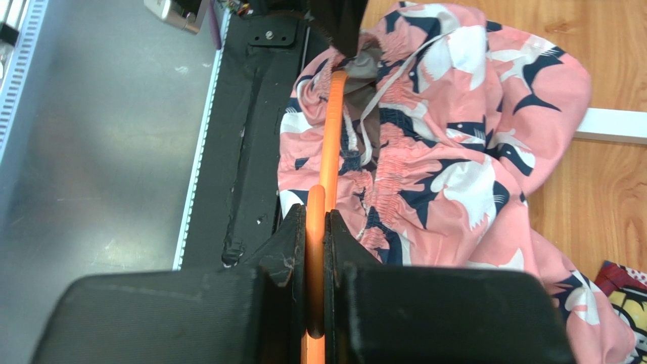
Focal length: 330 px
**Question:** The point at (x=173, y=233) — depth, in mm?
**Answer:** 437mm.

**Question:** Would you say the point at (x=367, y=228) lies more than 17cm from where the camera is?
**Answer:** Yes.

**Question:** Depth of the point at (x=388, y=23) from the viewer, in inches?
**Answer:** 14.3in.

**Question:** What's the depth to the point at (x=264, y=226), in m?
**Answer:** 0.419m.

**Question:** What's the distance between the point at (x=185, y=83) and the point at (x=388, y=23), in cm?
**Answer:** 29.8cm.

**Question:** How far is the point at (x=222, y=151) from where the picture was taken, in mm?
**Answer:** 444mm.

